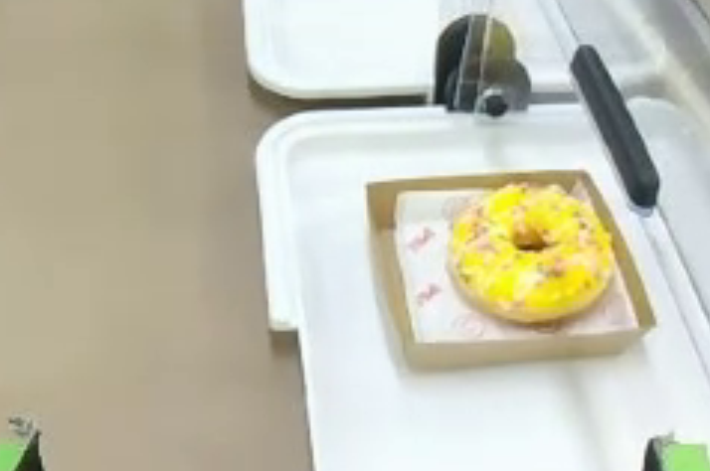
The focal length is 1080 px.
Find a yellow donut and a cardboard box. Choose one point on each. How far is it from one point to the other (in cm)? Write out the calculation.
Yellow donut: at (535, 263), depth ~ 59.3 cm
Cardboard box: at (562, 341), depth ~ 56.8 cm
Offset in the image plane ~ 4.1 cm
Depth offset = 59.3 - 56.8 = 2.5 cm
Straight-line distance = sqrt(offset in the image plane**2 + depth offset**2) = sqrt(4.1**2 + 2.5**2) = 4.8 cm
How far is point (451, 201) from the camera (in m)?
0.650
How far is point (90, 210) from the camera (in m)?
0.675
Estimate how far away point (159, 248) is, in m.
0.648
